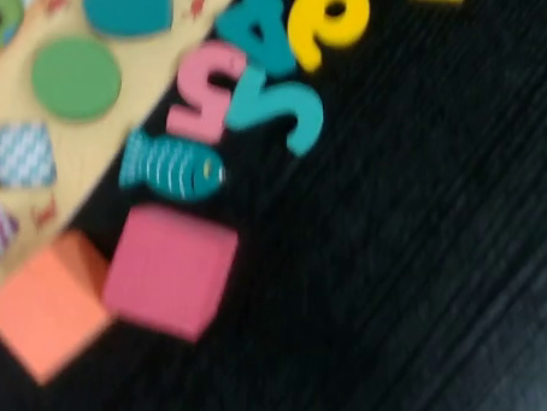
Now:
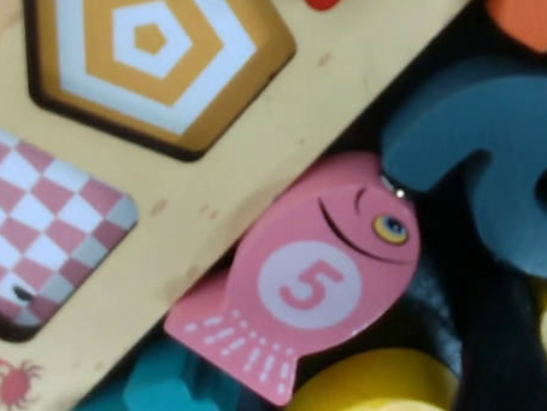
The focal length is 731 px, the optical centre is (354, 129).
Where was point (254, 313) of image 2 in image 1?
out of view
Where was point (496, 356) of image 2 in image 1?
on the gripper
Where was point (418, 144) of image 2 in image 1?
out of view
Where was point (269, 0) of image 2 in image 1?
out of view
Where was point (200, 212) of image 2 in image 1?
out of view
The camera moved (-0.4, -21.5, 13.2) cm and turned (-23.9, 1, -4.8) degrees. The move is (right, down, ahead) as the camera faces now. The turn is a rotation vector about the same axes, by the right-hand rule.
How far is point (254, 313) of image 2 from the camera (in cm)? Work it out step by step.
In image 1: out of view, so can't triangulate
Depth ≈ 10.7 cm
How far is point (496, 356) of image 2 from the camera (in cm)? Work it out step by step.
In image 1: it moves with the camera, so can't triangulate
Depth ≈ 8.5 cm
